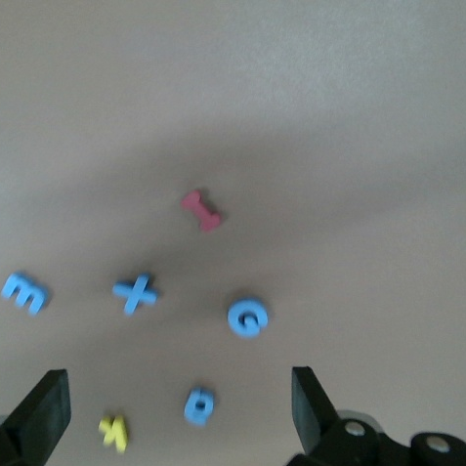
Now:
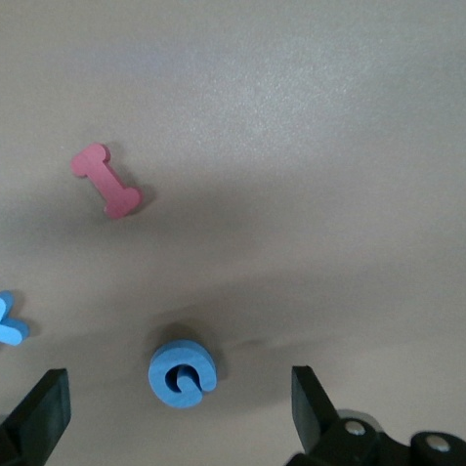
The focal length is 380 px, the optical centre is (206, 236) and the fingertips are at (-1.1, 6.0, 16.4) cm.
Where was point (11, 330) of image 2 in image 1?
[149, 294]
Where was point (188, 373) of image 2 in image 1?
[251, 317]
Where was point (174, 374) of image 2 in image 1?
[242, 317]
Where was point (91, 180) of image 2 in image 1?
[191, 210]
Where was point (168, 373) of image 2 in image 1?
[239, 317]
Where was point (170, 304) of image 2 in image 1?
[238, 277]
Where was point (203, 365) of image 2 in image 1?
[260, 312]
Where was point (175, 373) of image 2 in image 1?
[243, 316]
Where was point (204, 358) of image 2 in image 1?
[260, 307]
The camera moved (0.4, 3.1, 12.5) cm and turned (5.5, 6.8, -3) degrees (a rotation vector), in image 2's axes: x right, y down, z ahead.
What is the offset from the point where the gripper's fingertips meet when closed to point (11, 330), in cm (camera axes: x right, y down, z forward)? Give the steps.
Same point in image 1: (149, 294)
Lens distortion: small
Without the rotation = (149, 294) rotated by (-5.5, -6.8, 3) degrees = (96, 330)
Parallax in x = 96 - 11 = 85 px
Pixels from centre = 96 - 206 = -110 px
Depth = (focal length * move right - pixels from centre * move ahead) / parallax = (380 * 0.4 - (-110) * 12.5) / 85 = (152 - (-1375)) / 85 = 1527 / 85 = 18.0 cm
Right of the camera: about -9.4 cm
Down from the camera: about 4.5 cm
Offset = (right, down, depth) - fingertips = (-9.4, 4.5, 18.0) - (-1.1, 6.0, 16.4) = (-8.3, -1.5, 1.6) cm
Would closing now pinch that exact spot? no
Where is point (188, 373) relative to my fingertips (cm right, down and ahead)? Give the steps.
Same point in image 1: (251, 317)
Lens distortion: small, but the shift is too small to rely on once the turn is undone
Estimated depth: about 17.2 cm
Right of the camera = (x - centre x) * depth / focal length = (188 - 206) * 17.2 / 380 = -0.8 cm
Down from the camera = (y - centre y) * depth / focal length = (373 - 236) * 17.2 / 380 = 6.2 cm
Offset = (right, down, depth) - fingertips = (-0.8, 6.2, 17.2) - (-1.1, 6.0, 16.4) = (0.3, 0.2, 0.8) cm
Would closing now pinch that exact spot? maybe
